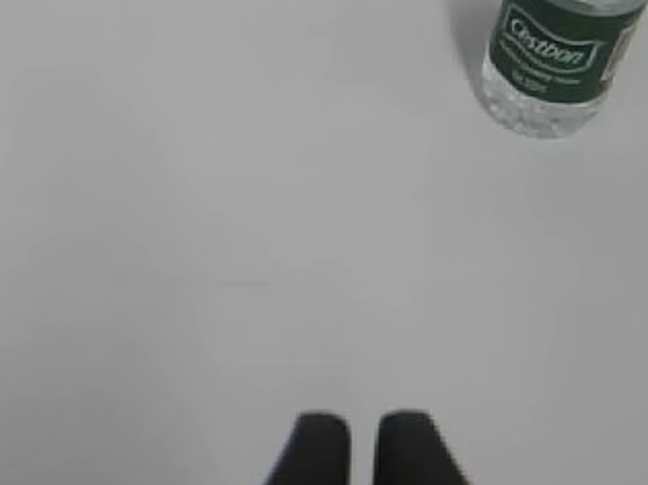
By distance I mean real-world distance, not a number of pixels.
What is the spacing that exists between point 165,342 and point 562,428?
0.151m

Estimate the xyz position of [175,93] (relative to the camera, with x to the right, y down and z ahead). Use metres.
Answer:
(-0.067, -0.068, 0.460)

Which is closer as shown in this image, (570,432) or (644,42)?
(570,432)

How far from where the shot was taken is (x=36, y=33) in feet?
1.560

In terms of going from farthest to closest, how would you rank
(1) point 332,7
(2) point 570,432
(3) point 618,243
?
(1) point 332,7
(3) point 618,243
(2) point 570,432

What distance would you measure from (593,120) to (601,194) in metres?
0.045

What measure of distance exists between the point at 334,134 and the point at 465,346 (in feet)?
0.390

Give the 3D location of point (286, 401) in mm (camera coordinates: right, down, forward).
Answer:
(-13, 58, 372)

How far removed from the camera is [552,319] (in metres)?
0.403

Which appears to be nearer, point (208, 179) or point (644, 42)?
point (208, 179)

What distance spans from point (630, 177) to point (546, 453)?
14.6 centimetres

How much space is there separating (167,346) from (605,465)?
16.6 cm

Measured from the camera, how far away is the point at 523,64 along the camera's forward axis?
431 mm

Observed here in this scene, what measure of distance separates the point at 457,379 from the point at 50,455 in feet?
0.487

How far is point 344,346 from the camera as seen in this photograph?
388 millimetres

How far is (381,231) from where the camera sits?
423mm

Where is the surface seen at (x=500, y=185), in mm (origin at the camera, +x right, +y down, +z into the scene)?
(78, -25, 443)

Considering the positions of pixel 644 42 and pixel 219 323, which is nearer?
pixel 219 323

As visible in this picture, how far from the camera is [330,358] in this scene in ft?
1.262

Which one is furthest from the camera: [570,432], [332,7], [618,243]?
[332,7]

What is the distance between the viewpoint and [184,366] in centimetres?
37.8

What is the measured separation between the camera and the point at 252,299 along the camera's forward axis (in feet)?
1.303

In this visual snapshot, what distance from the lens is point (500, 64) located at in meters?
0.443
